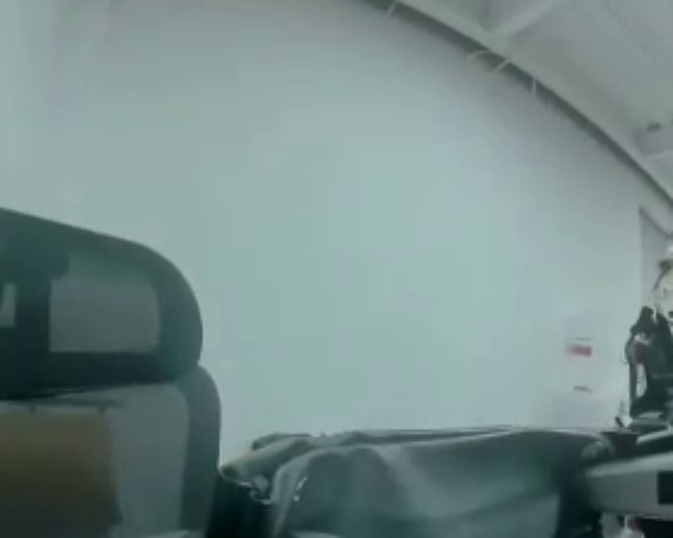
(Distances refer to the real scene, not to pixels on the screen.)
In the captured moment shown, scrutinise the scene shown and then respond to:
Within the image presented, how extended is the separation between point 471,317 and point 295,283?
3.212 feet

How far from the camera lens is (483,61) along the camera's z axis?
2.230 metres

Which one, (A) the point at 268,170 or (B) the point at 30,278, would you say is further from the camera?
(A) the point at 268,170

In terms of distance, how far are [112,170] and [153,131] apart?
0.217 m

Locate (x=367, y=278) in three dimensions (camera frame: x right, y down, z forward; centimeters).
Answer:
(13.5, 4.0, 162.6)

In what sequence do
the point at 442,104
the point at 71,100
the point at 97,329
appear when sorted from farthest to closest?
the point at 442,104
the point at 71,100
the point at 97,329

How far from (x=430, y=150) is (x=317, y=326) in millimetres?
1065

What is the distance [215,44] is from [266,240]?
86.8 cm

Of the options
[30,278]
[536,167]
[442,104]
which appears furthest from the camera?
[536,167]

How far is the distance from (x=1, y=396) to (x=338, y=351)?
1.360m

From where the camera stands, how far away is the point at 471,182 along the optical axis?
200.9cm

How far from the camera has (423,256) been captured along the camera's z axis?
70.34 inches

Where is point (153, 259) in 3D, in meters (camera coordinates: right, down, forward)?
(-0.207, -0.018, 0.390)

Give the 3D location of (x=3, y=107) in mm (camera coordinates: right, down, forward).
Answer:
(-841, -501, 726)

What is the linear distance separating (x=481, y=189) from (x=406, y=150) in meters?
0.508

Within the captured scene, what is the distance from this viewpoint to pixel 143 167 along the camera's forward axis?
123.2 centimetres

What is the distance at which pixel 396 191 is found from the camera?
5.756 feet

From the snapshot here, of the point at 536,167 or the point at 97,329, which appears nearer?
the point at 97,329

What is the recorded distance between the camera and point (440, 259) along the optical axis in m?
1.838

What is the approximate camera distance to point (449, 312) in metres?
1.835

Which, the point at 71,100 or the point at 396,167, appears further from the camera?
the point at 396,167

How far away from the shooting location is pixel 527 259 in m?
2.178

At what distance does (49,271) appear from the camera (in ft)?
0.954
